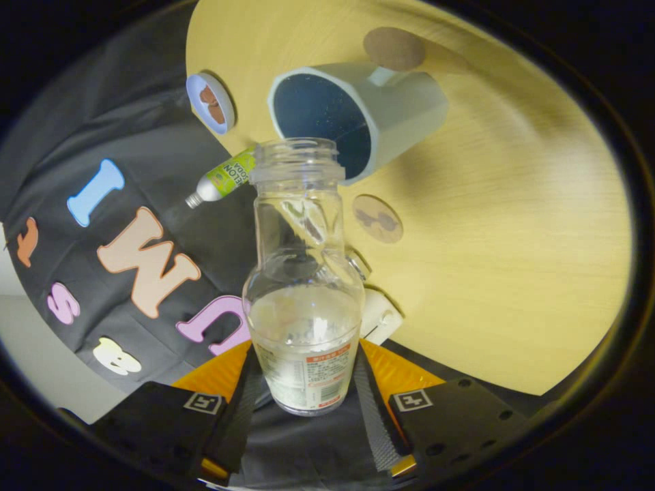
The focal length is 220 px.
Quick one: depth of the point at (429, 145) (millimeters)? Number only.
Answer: 169
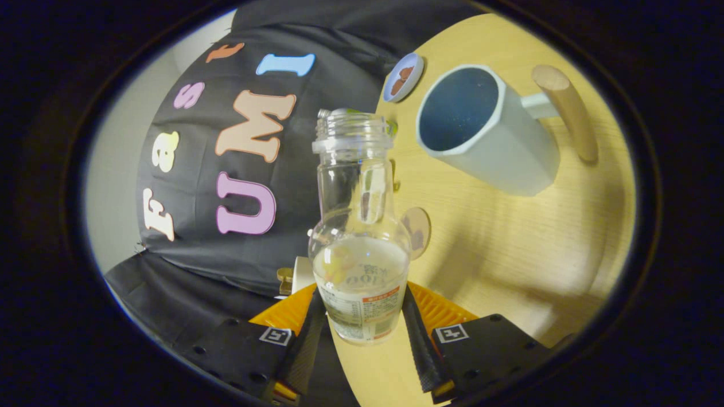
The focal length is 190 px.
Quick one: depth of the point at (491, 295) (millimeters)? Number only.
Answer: 123
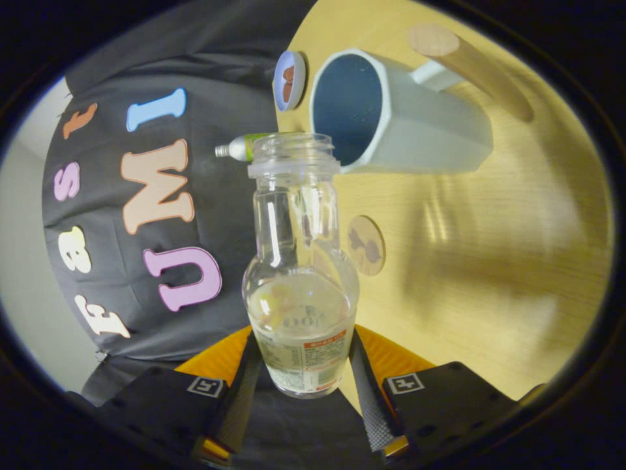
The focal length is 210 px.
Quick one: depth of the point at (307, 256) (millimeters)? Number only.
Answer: 92
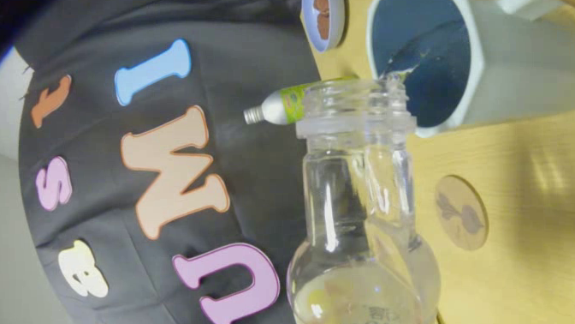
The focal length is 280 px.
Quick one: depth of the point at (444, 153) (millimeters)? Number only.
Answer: 255
